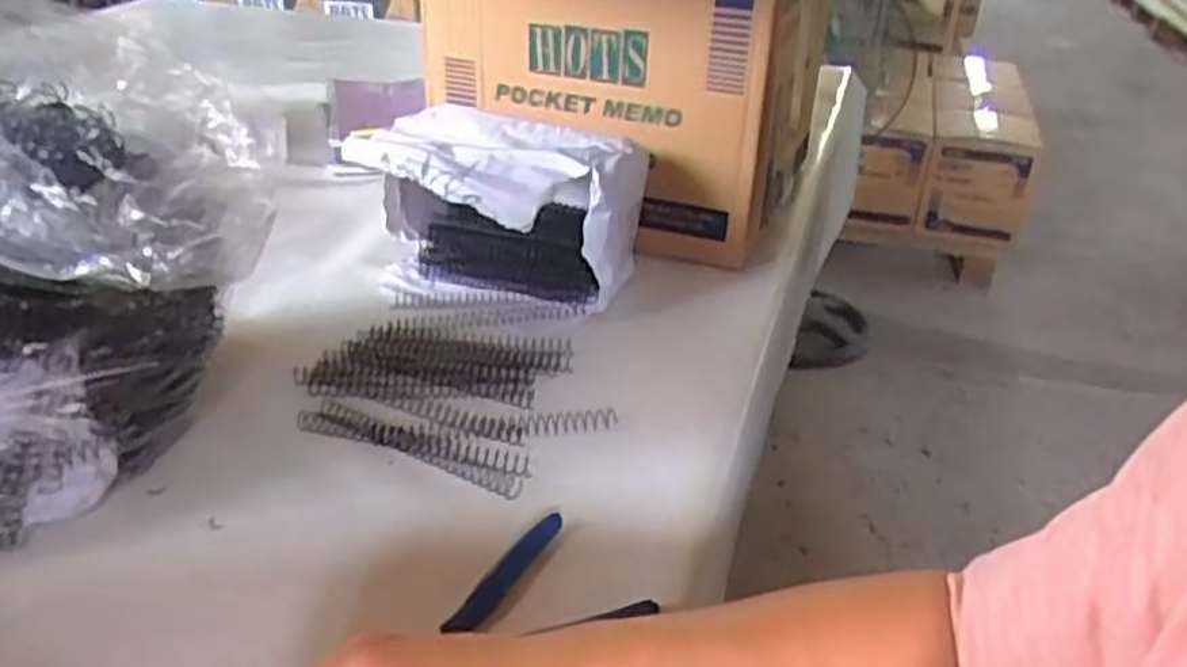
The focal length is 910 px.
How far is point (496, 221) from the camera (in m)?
0.645
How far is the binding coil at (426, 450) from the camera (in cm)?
55.2
